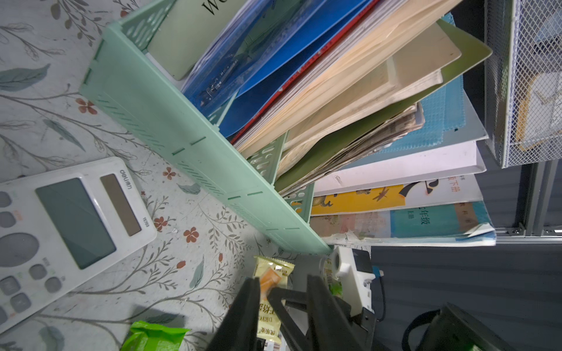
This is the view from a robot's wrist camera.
Prompt: The white calculator at pixel (76,218) — depth?
A: 262 mm B: 143 mm
Response: B: 143 mm

Prompt: Which direction, left or right, aligns the end effector with the white calculator at pixel (76,218)?
A: left B: right
Response: A: left

